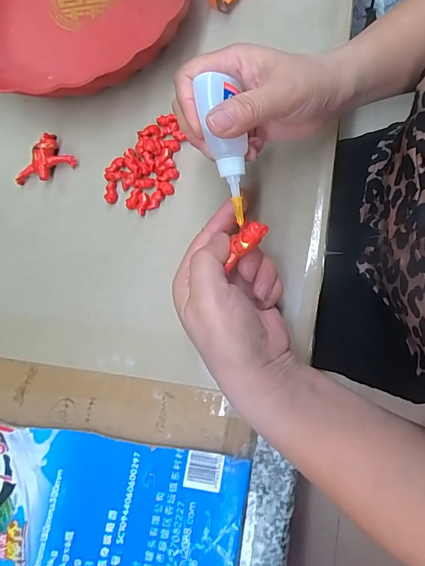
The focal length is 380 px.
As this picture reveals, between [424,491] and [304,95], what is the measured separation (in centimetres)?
24.9

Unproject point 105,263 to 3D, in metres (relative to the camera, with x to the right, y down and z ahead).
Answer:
(-0.079, -0.022, 0.330)

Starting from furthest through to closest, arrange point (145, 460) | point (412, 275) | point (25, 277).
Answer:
point (25, 277) → point (145, 460) → point (412, 275)

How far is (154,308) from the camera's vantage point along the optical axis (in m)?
0.317

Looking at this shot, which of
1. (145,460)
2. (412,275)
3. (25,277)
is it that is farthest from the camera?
(25,277)

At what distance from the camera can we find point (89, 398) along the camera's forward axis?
327mm

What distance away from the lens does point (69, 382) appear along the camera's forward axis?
1.088 ft

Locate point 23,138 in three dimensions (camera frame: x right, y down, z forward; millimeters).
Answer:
(-158, -133, 354)

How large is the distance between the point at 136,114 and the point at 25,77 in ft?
0.372

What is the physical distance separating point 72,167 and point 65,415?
0.643ft

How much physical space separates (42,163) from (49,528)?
26.9 cm

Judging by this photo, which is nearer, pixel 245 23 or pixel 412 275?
pixel 412 275

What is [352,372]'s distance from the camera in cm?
44.8

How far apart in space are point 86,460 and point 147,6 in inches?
15.11

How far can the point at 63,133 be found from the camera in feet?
1.136

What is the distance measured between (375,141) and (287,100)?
9.72 inches

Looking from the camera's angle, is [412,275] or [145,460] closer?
[412,275]

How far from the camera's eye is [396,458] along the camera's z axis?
0.763ft

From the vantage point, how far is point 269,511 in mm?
297

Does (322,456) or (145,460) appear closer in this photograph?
(322,456)

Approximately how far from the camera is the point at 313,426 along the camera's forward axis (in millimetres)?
236

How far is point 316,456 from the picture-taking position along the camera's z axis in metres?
0.237

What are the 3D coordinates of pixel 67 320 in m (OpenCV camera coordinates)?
(-0.105, 0.023, 0.334)
